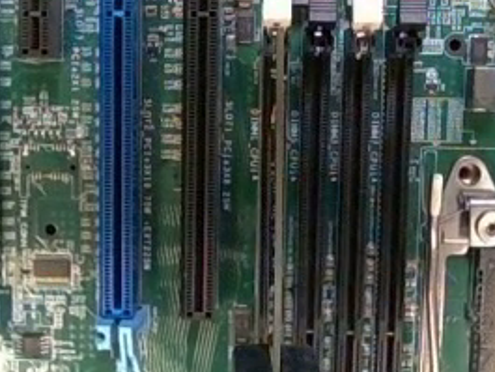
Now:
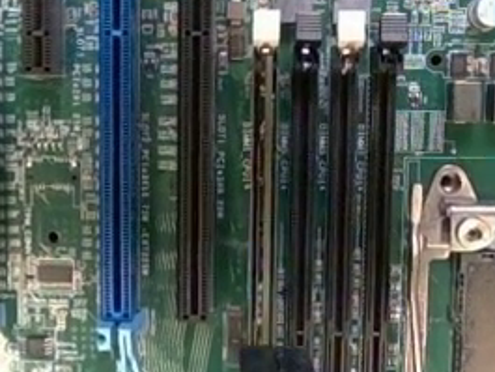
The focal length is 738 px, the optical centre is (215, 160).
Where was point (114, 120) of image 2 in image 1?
[116, 106]
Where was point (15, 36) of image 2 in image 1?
[12, 17]
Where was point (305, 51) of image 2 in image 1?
[318, 34]
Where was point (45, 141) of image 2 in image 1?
[43, 128]
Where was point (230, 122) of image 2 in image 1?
[238, 109]
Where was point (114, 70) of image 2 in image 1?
[116, 53]
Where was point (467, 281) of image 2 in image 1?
[486, 278]
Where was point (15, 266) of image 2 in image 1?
[10, 260]
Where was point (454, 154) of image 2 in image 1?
[474, 144]
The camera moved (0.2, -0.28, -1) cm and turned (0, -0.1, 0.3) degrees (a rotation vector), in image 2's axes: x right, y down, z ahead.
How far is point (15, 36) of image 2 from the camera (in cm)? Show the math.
In image 1: (12, 17)
Lens distortion: small
Without the rotation = (12, 17) rotated by (0, 0.1, -0.3) degrees = (13, 18)
Shift in y = 18 - 36 = -18 px
Pixels from centre = 18 - 160 = -142 px
Depth = (focal length * move down - pixels from centre * move ahead) / shift = (738 * (-0.28) - (-142) * (-1)) / (-18) = (-206.64 - 142) / (-18) = -348.64 / (-18) = 19.4 cm
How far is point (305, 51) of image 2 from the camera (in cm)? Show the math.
In image 1: (318, 34)
Lens distortion: small
Without the rotation = (318, 34) rotated by (0, 0.1, -0.3) degrees = (319, 33)
Shift in y = 33 - 51 = -18 px
Pixels from centre = 33 - 160 = -127 px
Depth = (focal length * move down - pixels from centre * move ahead) / shift = (738 * (-0.28) - (-127) * (-1)) / (-18) = (-206.64 - 127) / (-18) = -333.64 / (-18) = 18.5 cm
